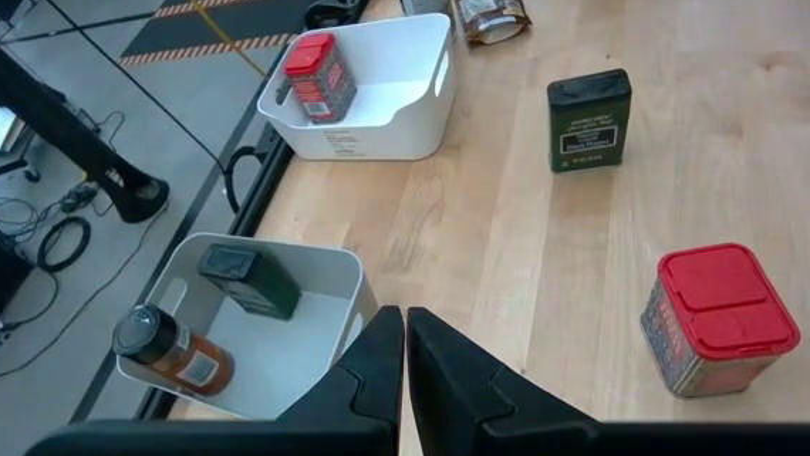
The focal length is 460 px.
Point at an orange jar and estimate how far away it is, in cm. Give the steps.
Pixel: (154, 341)
Opposite edges: (162, 375), (186, 327)
Apparent size = sqrt((186 - 162)**2 + (375 - 327)**2) = 54 px
Physical size ~ 4.1 cm
Distance = focal length * physical size / apparent size = 460 * 4.1 / 54 = 34.9 cm
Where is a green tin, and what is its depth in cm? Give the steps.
Pixel: (587, 98)
Opposite edges: (550, 122), (627, 119)
Apparent size = sqrt((627 - 550)**2 + (122 - 119)**2) = 77 px
Physical size ~ 5.8 cm
Distance = focal length * physical size / apparent size = 460 * 5.8 / 77 = 34.6 cm
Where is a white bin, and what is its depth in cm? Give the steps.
Pixel: (394, 50)
Opposite edges: (355, 24), (355, 159)
Apparent size = 159 - 24 = 135 px
Physical size ~ 15.6 cm
Distance = focal length * physical size / apparent size = 460 * 15.6 / 135 = 53.2 cm
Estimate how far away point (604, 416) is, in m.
0.306
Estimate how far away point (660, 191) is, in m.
0.377
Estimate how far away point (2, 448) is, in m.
1.598
